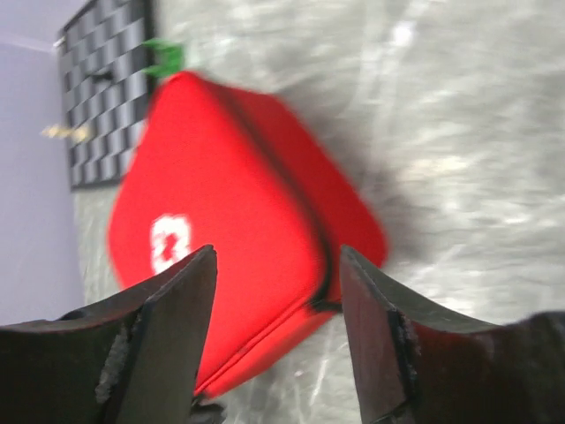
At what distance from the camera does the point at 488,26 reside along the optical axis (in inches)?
9.10

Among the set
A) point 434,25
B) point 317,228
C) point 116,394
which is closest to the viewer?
point 116,394

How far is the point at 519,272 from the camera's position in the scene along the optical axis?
0.750ft

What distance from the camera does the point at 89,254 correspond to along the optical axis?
27.32 inches

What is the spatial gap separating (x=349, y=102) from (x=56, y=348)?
0.950 feet

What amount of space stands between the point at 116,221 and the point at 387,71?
12.17 inches

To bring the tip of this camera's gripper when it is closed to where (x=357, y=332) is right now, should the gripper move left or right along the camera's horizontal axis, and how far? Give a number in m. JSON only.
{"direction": "right", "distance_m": 0.027}

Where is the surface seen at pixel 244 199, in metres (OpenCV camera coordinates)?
(-0.032, -0.008, 0.247)

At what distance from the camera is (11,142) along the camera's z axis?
0.706 metres

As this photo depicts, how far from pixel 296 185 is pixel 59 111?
0.775 m

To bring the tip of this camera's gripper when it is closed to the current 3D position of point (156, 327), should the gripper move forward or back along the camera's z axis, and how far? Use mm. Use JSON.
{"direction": "back", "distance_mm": 65}

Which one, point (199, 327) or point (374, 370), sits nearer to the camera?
point (374, 370)

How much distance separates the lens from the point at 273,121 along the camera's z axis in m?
0.279

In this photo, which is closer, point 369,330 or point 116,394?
point 116,394

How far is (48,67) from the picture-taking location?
30.32 inches

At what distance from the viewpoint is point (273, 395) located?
384mm

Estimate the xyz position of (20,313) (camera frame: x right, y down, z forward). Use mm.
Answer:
(-539, 206, 688)

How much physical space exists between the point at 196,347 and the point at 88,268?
699 mm

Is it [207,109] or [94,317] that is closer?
[94,317]

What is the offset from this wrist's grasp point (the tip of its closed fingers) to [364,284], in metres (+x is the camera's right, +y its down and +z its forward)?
(0.027, 0.003, -0.050)

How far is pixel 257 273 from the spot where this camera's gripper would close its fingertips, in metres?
0.100

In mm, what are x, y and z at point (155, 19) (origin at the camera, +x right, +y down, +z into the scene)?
(-190, -271, 489)

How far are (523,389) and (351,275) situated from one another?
0.266 feet

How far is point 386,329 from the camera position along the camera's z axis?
76 mm

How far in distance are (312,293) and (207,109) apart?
158 millimetres

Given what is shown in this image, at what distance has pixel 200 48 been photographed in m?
0.428

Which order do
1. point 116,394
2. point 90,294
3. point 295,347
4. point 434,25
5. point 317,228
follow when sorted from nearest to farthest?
point 116,394 < point 317,228 < point 434,25 < point 295,347 < point 90,294
